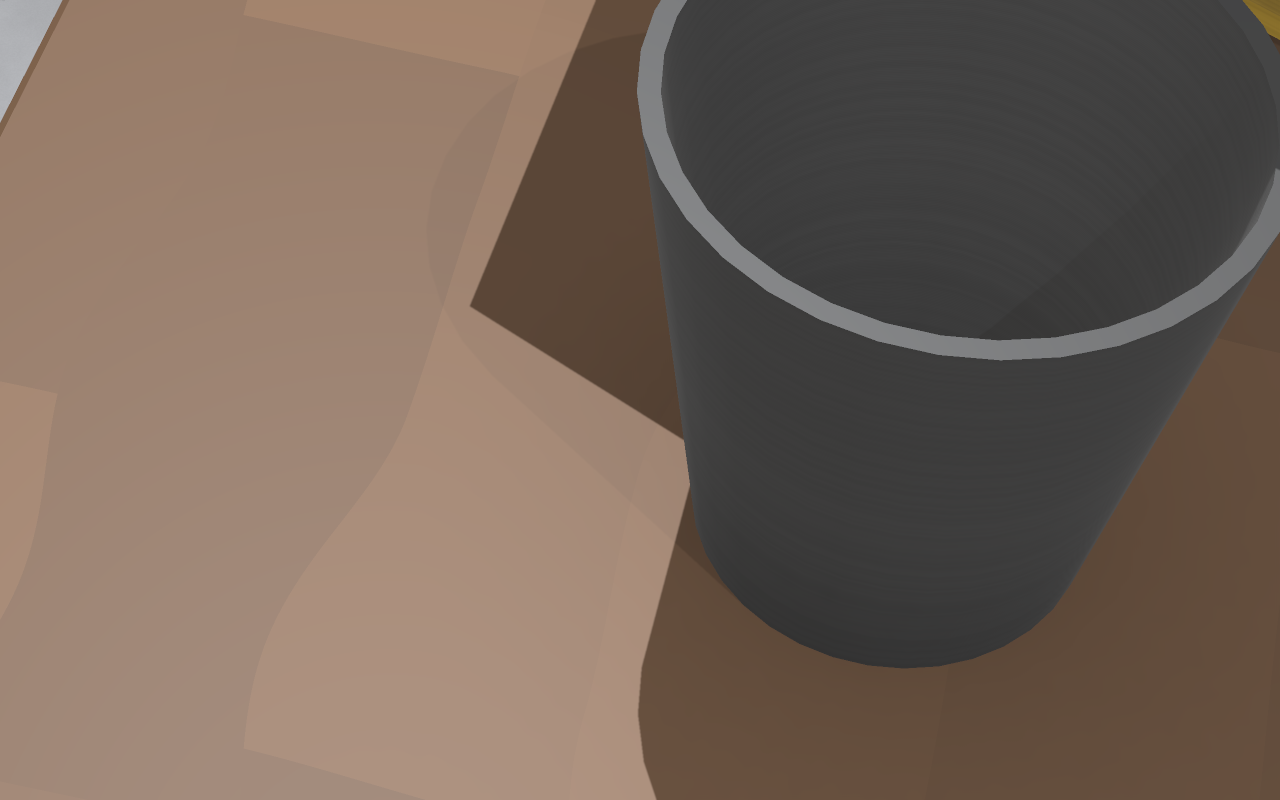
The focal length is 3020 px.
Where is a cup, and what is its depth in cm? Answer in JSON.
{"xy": [944, 231], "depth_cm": 44.4}
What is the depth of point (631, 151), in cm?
48.8
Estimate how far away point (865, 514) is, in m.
0.392
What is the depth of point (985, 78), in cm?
42.4
